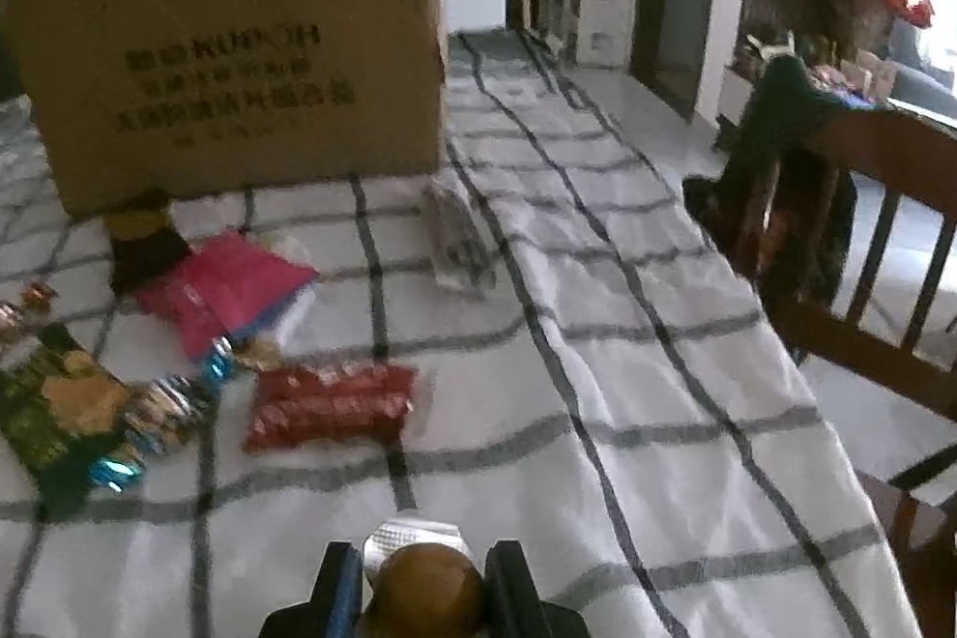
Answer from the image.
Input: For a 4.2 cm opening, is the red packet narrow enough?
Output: yes
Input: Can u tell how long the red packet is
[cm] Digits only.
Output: 4.9
